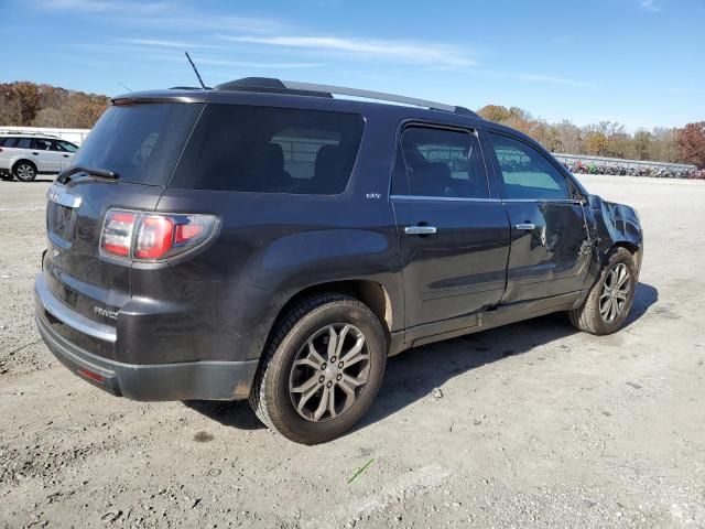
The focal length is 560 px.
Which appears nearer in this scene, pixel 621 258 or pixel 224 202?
pixel 224 202

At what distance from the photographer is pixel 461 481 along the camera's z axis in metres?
2.84

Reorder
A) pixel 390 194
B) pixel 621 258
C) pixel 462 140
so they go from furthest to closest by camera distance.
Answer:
pixel 621 258, pixel 462 140, pixel 390 194

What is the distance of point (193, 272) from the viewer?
2545mm

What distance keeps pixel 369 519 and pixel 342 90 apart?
238cm

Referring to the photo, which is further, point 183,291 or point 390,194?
point 390,194

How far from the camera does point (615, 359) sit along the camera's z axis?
465 centimetres

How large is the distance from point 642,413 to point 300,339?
2404 millimetres

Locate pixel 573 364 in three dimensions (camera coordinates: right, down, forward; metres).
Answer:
(1.79, 0.81, 4.52)

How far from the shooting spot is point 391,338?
11.2 feet

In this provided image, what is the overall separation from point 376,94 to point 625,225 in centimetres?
302

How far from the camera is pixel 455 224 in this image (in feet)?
11.7

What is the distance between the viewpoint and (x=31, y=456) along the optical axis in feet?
9.27

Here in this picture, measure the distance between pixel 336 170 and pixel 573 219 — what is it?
2415mm

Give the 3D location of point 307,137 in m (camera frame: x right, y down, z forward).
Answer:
(-0.24, -0.70, 3.05)

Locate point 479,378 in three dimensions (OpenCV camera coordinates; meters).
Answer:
(0.95, 0.85, 4.14)

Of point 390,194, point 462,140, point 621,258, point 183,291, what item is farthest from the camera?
point 621,258

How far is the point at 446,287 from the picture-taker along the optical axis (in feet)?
11.8

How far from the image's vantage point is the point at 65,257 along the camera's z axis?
9.52 ft

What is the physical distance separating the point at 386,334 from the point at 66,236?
186 centimetres

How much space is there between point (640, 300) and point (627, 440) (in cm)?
380

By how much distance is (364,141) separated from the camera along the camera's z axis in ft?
10.6

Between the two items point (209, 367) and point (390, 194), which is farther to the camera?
point (390, 194)
